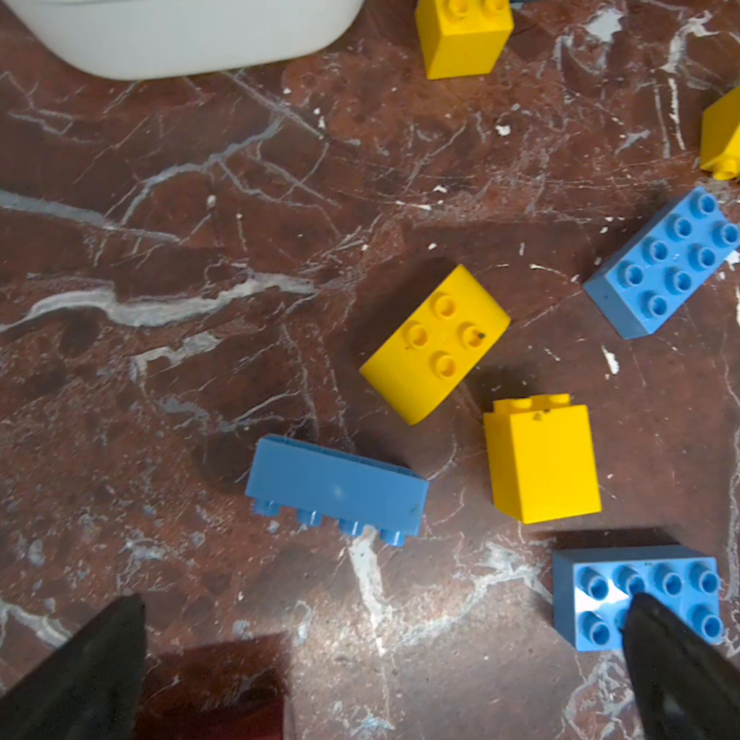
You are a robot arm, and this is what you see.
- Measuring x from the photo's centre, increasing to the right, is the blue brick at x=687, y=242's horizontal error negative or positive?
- Positive.
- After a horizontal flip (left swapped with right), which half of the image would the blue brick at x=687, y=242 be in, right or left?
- Left.
